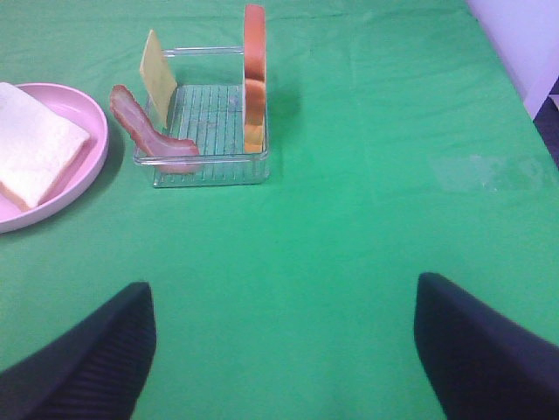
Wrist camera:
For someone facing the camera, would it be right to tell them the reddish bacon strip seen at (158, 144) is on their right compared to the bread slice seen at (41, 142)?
no
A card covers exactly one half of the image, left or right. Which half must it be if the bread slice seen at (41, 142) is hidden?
left
